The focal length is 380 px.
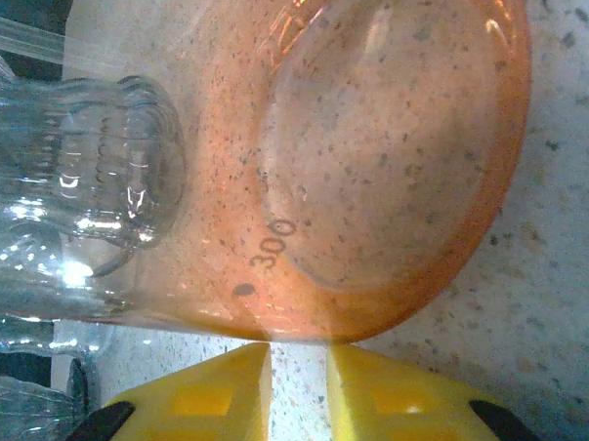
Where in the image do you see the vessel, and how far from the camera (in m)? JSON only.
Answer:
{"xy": [399, 158], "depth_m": 0.092}

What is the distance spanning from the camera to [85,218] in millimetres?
197

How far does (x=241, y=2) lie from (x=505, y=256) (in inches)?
5.83

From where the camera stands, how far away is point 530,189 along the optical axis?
0.07 m

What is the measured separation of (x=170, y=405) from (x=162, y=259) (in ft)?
0.44

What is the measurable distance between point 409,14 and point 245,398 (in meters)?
0.09

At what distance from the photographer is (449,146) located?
0.269 feet

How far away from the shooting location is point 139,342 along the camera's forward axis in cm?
24.4

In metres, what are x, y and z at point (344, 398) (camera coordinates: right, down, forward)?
(0.009, 0.031, 0.066)

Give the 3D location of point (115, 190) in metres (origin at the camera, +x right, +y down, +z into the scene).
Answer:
(-0.091, -0.015, 0.194)

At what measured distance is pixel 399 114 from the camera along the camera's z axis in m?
0.09

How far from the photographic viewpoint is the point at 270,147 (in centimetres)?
13.6

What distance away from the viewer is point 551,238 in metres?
0.07

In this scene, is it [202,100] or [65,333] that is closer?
[202,100]

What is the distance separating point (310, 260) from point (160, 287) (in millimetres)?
106

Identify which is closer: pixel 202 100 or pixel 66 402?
pixel 202 100

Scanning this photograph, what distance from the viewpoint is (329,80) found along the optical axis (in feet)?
0.37

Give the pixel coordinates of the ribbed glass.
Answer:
(77, 197)

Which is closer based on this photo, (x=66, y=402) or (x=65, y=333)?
(x=65, y=333)
